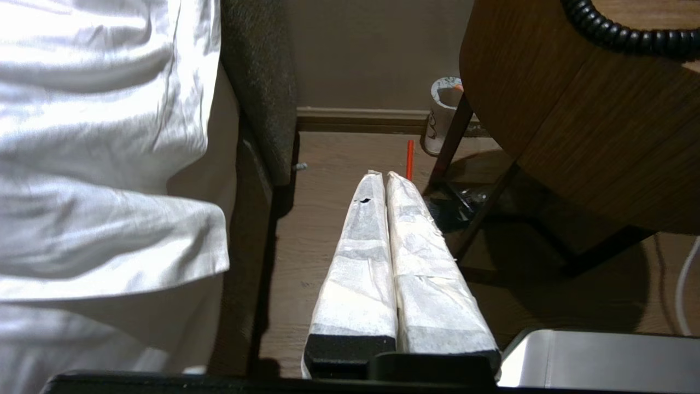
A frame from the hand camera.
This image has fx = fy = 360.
pixel (354, 104) range from camera (millimetres): 888
closest to lens, pixel (243, 40) or pixel (631, 98): pixel (631, 98)
closer to camera (pixel (98, 17) vs pixel (231, 156)): pixel (98, 17)
pixel (449, 151) distance to camera (millimetres): 737
pixel (487, 254) camera depth (millimetres): 810
real distance pixel (354, 104) to pixel (243, 40) (millimetres): 487
straight-line distance pixel (231, 156) to pixel (449, 151) (millimetres): 450
